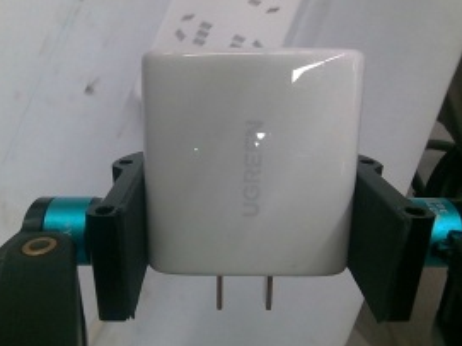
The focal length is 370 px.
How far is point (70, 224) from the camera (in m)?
0.084
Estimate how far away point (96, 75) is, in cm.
29.0
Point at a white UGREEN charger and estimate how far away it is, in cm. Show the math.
Position in the image: (253, 111)
Edge pixels: (253, 50), (253, 275)
Apparent size = 275 - 50 = 225 px
True size ~ 5.4 cm
Distance = focal length * true size / apparent size = 370 * 5.4 / 225 = 8.9 cm
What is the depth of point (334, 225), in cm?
9.0
